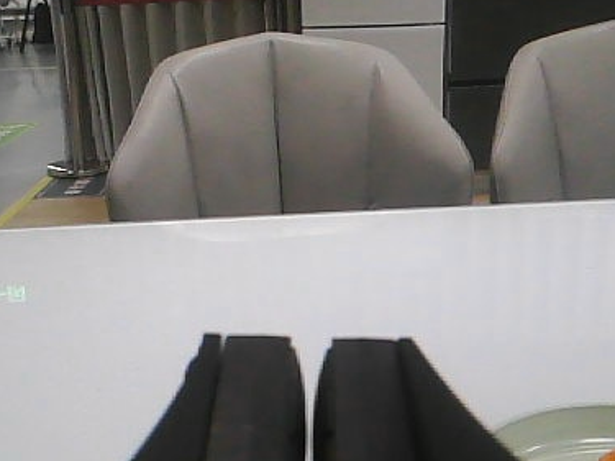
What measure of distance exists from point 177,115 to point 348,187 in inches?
10.23

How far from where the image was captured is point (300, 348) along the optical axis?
58.6cm

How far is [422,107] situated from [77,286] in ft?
1.910

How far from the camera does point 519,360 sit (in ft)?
1.830

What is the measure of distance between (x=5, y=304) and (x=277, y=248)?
0.251 m

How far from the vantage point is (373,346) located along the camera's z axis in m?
0.112

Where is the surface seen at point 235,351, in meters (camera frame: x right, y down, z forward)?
(-0.010, 0.016, 0.108)

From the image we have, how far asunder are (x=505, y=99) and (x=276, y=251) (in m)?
0.531

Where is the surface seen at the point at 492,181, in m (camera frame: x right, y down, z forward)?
(0.253, -0.067, 1.096)

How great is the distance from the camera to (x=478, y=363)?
55.5 cm

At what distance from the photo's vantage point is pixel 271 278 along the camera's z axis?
2.344ft

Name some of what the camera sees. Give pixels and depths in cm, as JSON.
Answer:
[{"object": "plate", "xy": [605, 435], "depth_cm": 44.3}]

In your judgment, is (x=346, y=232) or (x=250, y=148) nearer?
(x=346, y=232)

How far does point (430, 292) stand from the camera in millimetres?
671

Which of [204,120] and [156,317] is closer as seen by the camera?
[156,317]

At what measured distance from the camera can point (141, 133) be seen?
41.86 inches

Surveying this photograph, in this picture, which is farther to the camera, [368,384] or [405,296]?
[405,296]

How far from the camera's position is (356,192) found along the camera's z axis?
3.759 ft
